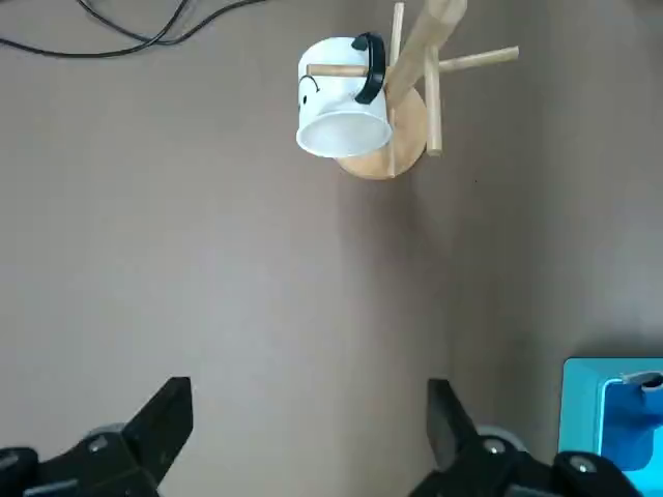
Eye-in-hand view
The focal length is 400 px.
- In this image, is the white mug @ (344, 123) less than 21 cm from the tips of the fingers?
- No.
